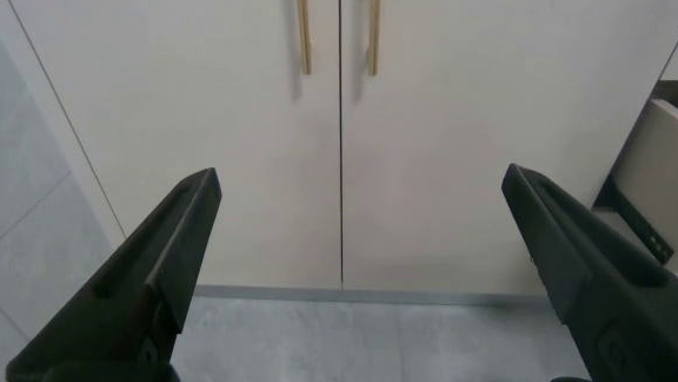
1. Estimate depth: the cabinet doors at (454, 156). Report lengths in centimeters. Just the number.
53.9
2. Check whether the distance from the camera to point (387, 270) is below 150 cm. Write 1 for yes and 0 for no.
1
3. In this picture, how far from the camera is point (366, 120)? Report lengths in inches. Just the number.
20.1
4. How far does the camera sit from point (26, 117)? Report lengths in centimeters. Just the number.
50.3
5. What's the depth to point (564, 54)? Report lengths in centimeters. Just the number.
44.8
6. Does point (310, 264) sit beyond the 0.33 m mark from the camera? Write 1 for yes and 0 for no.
1
